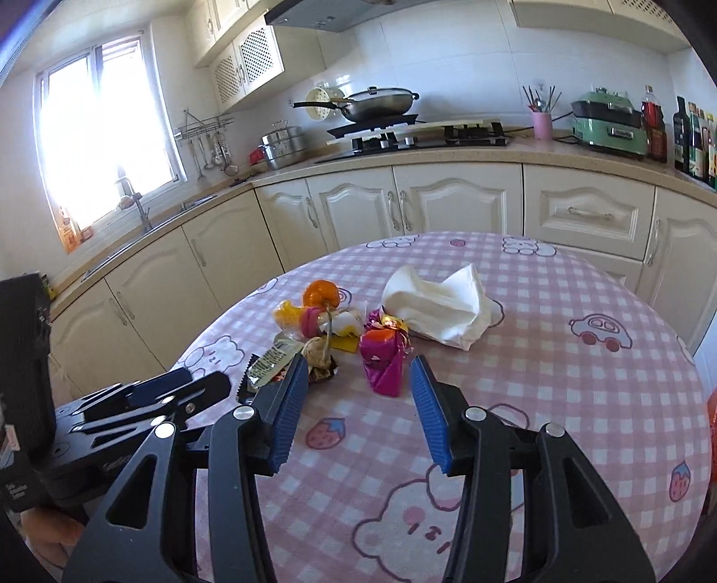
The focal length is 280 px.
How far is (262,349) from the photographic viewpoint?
0.921ft

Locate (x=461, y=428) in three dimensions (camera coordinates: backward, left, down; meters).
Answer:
(-0.073, -0.032, 0.041)

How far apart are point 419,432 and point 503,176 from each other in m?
0.712

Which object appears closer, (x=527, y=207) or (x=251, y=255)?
(x=527, y=207)

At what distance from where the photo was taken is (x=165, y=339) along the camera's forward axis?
3.438 ft

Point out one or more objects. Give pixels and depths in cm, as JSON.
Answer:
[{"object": "tissue", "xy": [442, 310], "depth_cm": 21.2}, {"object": "magenta wrapper", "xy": [381, 354], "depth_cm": 20.5}]

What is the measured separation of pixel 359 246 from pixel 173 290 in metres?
1.045

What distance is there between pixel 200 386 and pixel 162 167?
6.585 ft

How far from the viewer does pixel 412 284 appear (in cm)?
23.1

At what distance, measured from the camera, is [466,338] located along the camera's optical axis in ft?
0.663

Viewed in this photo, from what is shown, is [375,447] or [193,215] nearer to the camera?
[375,447]

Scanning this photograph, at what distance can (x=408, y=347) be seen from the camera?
0.725 ft

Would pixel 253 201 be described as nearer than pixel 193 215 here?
No

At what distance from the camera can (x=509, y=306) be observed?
9.68 inches

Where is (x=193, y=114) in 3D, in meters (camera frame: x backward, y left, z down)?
(-1.344, 1.112, -1.210)

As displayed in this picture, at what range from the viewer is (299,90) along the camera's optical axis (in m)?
1.409

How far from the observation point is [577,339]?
0.185m

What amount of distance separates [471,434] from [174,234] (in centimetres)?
130.6
